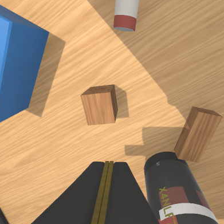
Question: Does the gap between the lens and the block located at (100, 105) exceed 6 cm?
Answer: yes

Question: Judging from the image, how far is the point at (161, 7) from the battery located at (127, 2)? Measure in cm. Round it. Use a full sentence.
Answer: A string stretched from the point at (161, 7) to the battery located at (127, 2) would measure 3 cm.

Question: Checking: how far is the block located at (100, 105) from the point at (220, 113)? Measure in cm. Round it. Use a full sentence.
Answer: The actual distance between the block located at (100, 105) and the point at (220, 113) is close to 13 cm.

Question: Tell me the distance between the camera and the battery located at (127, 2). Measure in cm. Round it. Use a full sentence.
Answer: Measured from the camera, the battery located at (127, 2) is 10 cm away.

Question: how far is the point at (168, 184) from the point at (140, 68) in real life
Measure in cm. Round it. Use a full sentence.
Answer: As the crow flies, the point at (140, 68) to the point at (168, 184) is 11 cm.

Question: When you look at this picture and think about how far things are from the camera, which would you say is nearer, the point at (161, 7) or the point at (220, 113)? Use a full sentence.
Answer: Of the two, the point at (161, 7) and the point at (220, 113), the one nearest the camera is the point at (161, 7).

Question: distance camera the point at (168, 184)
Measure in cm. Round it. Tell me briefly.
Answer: The depth of the point at (168, 184) is 13 cm.

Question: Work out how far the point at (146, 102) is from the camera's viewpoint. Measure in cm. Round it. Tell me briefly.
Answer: The depth of the point at (146, 102) is 15 cm.

